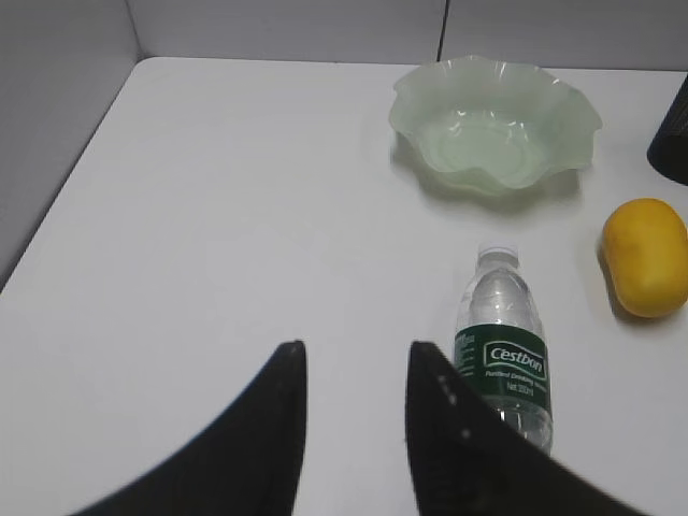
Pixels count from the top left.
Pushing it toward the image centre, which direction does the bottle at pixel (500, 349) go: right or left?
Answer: left
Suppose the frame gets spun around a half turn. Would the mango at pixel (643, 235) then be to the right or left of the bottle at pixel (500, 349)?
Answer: left
